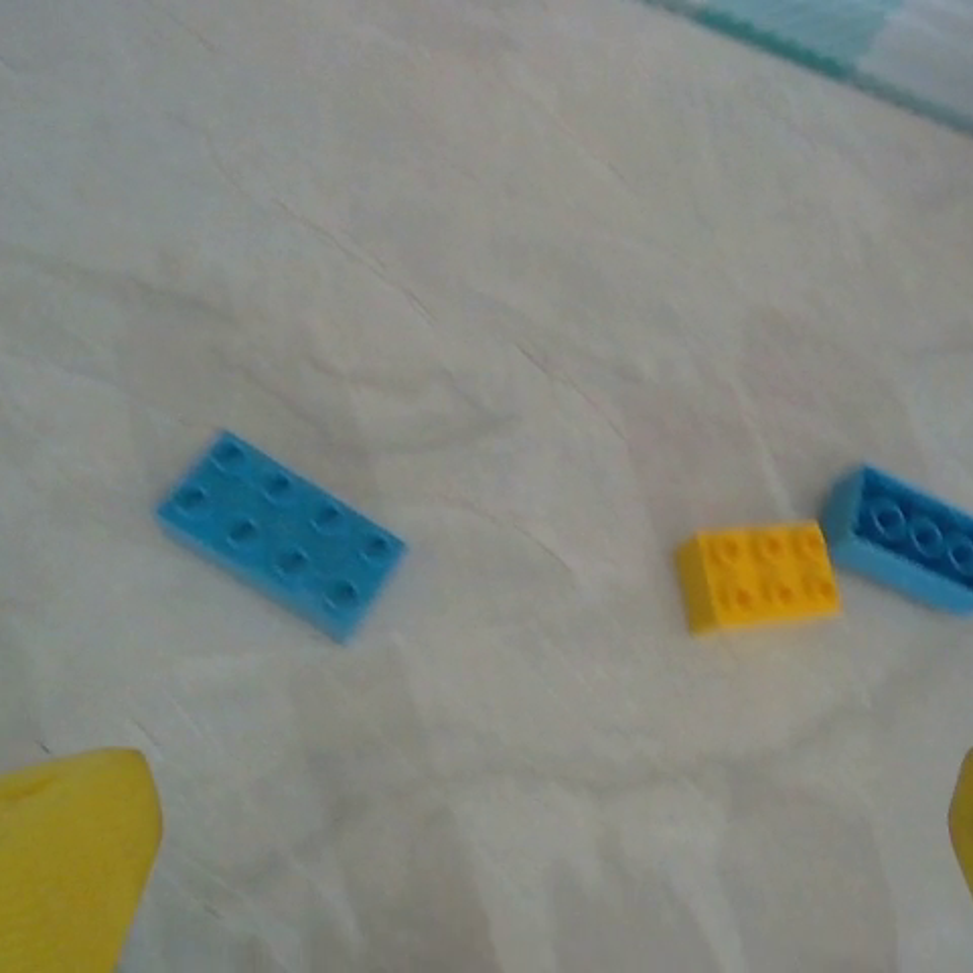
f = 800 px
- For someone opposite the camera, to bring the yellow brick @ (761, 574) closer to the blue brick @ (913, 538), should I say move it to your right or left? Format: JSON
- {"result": "left"}
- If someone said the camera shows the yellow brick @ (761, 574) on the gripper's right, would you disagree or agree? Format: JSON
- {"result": "agree"}
